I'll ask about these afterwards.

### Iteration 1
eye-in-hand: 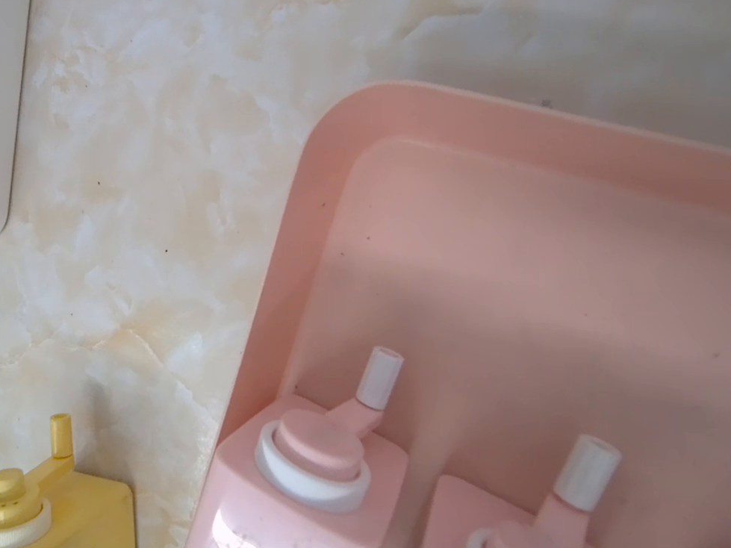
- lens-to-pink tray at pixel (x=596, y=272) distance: 19 centimetres.
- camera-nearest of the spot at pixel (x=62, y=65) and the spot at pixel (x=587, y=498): The spot at pixel (x=587, y=498).
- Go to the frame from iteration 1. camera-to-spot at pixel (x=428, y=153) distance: 20 centimetres.

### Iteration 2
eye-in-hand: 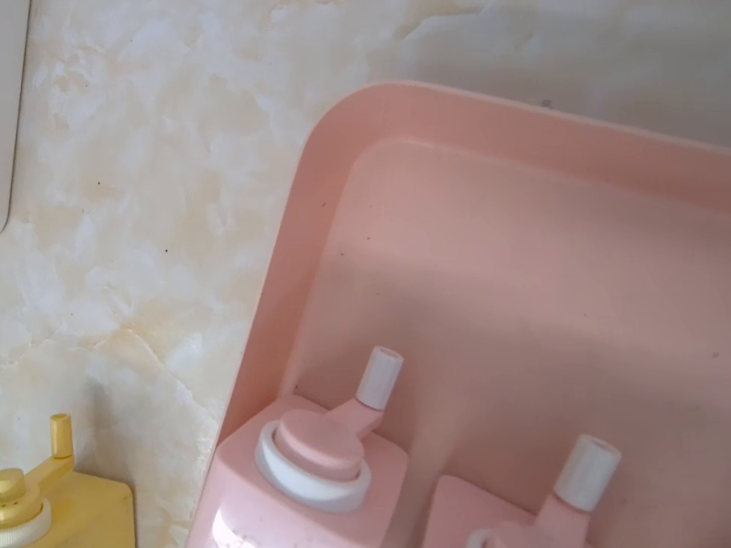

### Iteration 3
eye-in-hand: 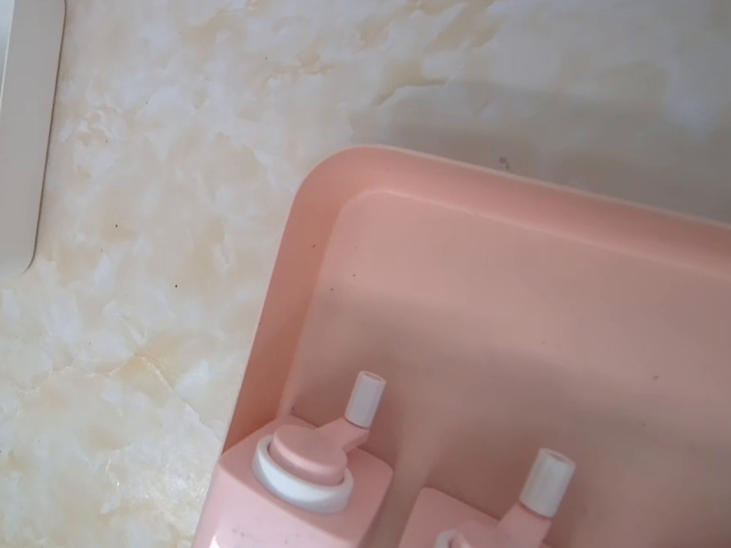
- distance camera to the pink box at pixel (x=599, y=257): 21 centimetres.
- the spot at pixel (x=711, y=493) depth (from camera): 21 centimetres.

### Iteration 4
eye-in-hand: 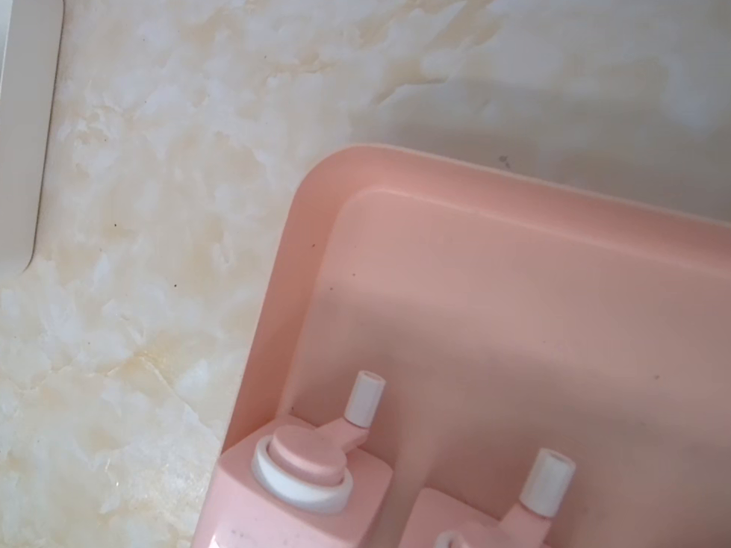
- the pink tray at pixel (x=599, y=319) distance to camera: 21 centimetres.
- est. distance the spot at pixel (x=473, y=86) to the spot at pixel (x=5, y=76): 22 centimetres.
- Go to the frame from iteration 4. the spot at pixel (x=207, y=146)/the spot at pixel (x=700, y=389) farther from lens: The spot at pixel (x=207, y=146).
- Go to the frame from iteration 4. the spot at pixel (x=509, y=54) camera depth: 22 centimetres.
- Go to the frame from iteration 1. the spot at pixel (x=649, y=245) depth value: 19 centimetres.
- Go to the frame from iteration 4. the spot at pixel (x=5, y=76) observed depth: 22 centimetres.
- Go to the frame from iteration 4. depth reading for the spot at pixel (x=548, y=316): 22 centimetres.
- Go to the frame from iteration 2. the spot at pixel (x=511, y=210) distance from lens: 20 centimetres.
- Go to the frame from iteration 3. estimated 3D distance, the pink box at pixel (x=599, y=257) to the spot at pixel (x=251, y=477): 15 centimetres.
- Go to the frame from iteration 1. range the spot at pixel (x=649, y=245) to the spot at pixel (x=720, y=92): 4 centimetres.
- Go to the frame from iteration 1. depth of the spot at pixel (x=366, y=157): 21 centimetres.
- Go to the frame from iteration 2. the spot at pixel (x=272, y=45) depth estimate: 21 centimetres.
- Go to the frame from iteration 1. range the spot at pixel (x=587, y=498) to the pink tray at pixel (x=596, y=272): 7 centimetres.
